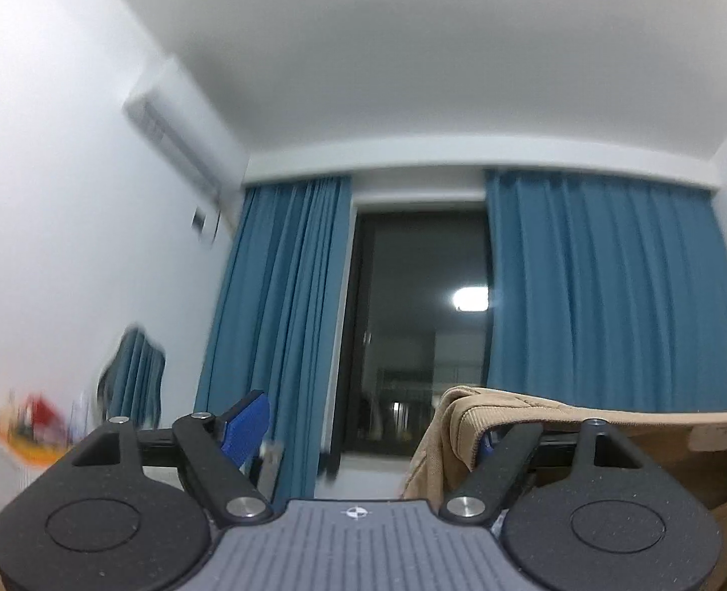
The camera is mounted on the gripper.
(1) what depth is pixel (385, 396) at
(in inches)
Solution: 75 in
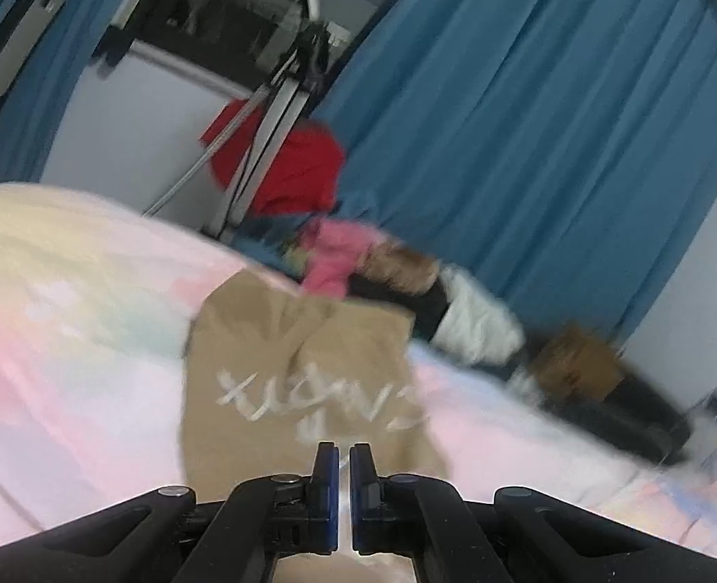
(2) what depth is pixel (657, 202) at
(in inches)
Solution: 74 in
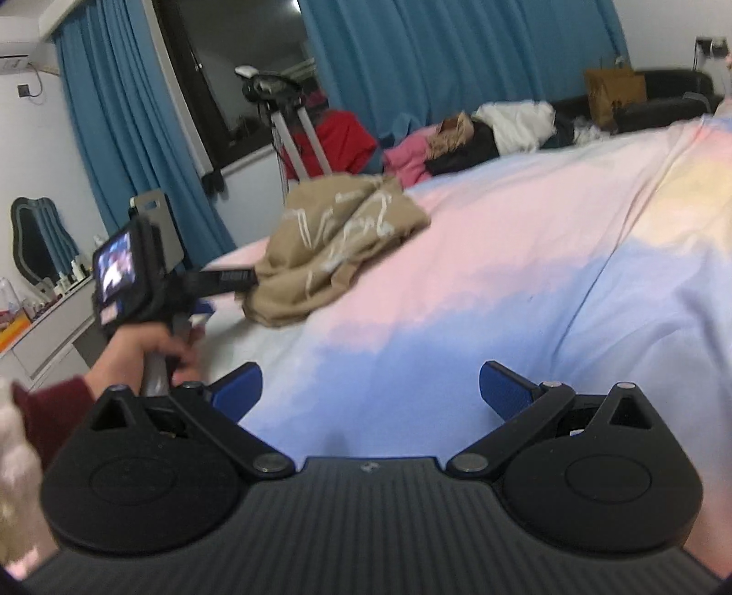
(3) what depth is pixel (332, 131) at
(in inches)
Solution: 43 in
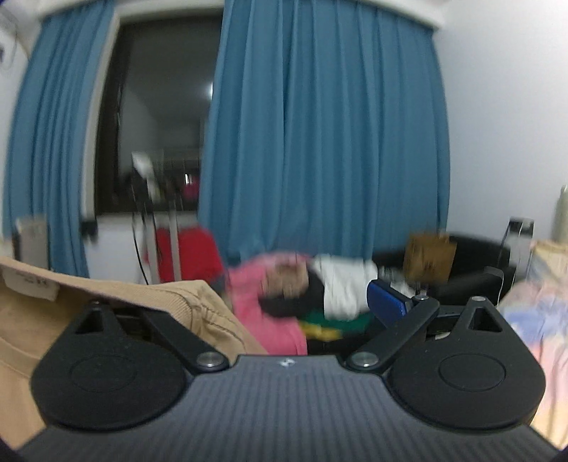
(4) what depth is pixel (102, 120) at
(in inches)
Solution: 50 in
